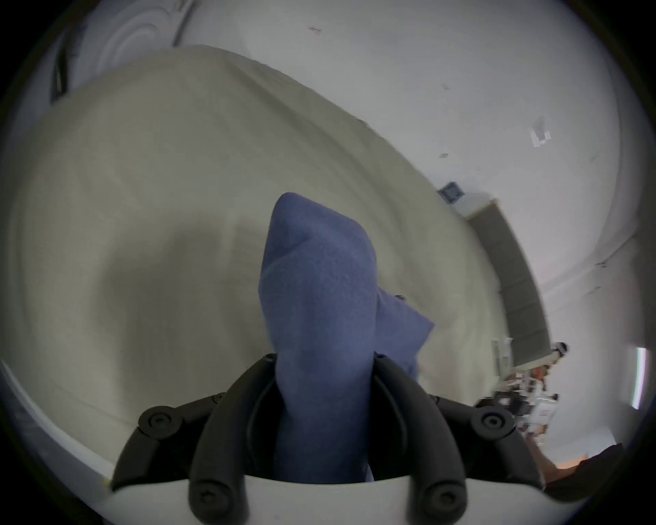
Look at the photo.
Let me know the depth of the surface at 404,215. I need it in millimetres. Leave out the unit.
440
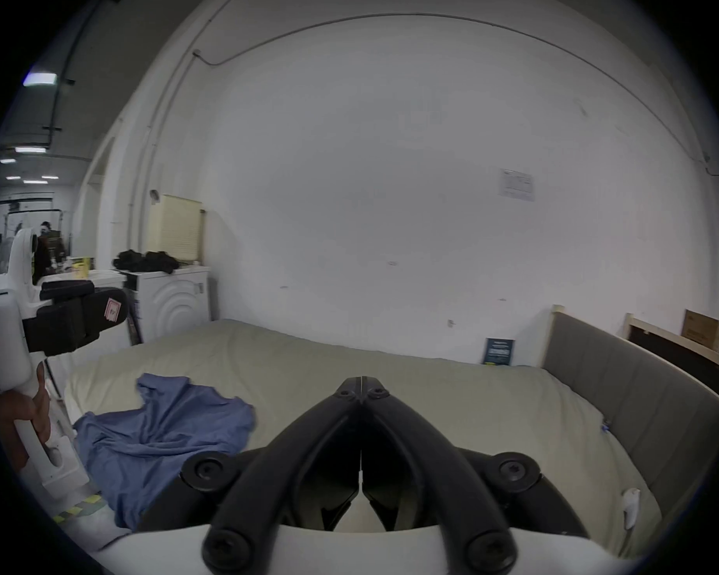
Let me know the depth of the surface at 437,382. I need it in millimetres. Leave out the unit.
828
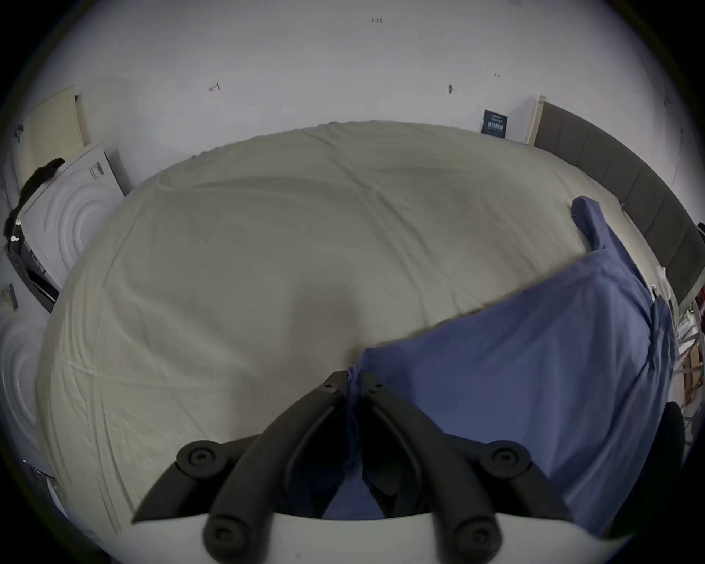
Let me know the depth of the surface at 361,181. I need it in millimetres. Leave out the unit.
245
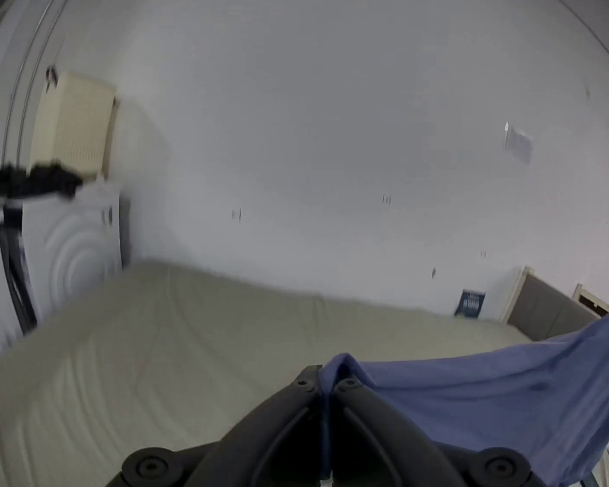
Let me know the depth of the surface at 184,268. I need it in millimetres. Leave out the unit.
1065
